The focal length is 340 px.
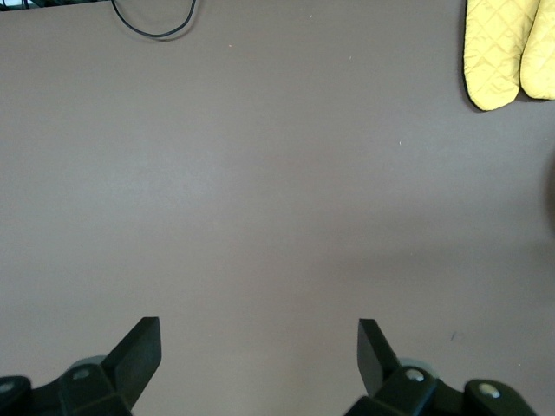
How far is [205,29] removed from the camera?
597 mm

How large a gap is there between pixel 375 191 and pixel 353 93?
7.13 inches

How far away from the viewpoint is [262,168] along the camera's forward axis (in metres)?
0.61

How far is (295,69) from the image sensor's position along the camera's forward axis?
0.60m

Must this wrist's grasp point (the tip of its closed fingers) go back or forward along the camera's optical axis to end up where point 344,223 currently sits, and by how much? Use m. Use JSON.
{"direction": "forward", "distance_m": 0.449}

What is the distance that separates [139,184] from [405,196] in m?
0.49

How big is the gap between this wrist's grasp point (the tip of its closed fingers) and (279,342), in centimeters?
49.7

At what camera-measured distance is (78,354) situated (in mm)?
628

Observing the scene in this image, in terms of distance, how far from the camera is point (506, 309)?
62.4 cm

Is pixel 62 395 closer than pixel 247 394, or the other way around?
pixel 62 395

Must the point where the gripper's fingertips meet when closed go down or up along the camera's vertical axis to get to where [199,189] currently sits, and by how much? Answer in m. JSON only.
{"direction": "up", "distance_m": 0.103}

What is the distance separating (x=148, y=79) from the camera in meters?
0.60

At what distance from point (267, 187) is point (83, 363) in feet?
1.68

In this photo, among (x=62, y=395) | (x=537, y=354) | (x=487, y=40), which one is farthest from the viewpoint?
(x=537, y=354)

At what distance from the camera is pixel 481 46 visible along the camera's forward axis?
58.6cm

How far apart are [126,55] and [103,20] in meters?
0.07

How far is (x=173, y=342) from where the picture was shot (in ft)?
2.05

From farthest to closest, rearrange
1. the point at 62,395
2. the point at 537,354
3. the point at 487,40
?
the point at 537,354 → the point at 487,40 → the point at 62,395

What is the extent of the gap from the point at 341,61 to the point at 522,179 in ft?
1.30

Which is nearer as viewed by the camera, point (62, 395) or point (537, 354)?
point (62, 395)

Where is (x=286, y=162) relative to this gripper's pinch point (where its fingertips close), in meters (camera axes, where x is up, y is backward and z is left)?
(0.151, -0.444, -0.022)

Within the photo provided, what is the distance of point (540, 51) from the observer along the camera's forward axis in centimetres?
56.7

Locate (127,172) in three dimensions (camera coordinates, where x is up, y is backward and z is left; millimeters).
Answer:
(71, -610, 277)

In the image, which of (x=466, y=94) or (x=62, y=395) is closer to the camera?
(x=62, y=395)

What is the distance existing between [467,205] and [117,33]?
708 mm

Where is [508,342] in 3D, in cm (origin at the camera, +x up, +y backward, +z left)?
(-24.7, -62.7, -43.0)

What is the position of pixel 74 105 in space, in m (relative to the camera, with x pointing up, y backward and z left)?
(0.193, -0.603, 0.373)
